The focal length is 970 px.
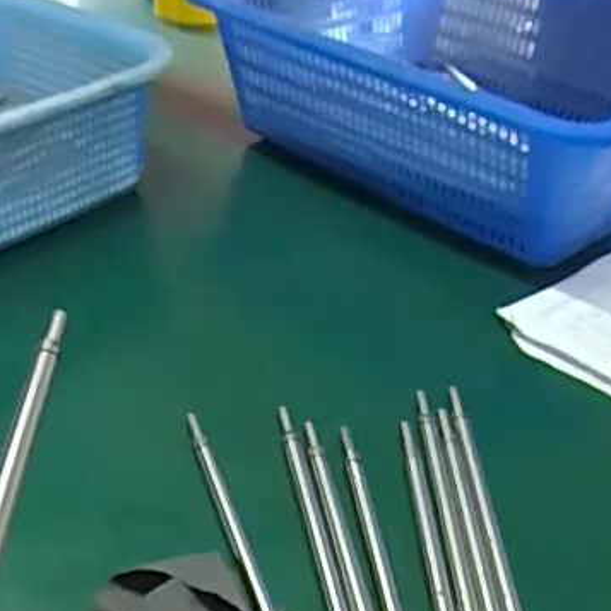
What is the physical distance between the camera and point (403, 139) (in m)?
0.61

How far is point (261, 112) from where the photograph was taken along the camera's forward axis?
0.71m

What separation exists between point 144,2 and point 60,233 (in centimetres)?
49.2

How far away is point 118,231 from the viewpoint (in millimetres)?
644

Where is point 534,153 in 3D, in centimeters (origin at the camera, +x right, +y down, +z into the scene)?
(12.4, -8.2, 52.5)

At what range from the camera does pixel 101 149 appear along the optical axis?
59.1cm

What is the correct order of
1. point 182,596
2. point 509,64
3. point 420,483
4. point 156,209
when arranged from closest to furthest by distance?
point 182,596, point 420,483, point 156,209, point 509,64

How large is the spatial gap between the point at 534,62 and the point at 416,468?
45.3 centimetres

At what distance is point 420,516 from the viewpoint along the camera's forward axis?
40.3 cm

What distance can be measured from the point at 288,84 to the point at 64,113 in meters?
0.18

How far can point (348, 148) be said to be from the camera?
65.3 centimetres

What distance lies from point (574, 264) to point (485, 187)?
71 mm

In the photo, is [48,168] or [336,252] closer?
[48,168]

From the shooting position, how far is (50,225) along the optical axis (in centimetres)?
58.5

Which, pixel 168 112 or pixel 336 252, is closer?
pixel 336 252

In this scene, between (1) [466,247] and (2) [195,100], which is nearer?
(1) [466,247]

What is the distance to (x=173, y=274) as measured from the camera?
67.8 cm

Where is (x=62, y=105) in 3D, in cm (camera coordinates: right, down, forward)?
(-13.0, -10.7, 53.5)

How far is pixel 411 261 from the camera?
60.4 cm

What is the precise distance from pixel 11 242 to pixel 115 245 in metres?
0.09

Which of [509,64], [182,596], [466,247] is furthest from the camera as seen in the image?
[509,64]

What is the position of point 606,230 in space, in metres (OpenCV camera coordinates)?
(0.187, -0.047, 0.596)

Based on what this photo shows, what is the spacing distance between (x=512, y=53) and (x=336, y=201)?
229 mm
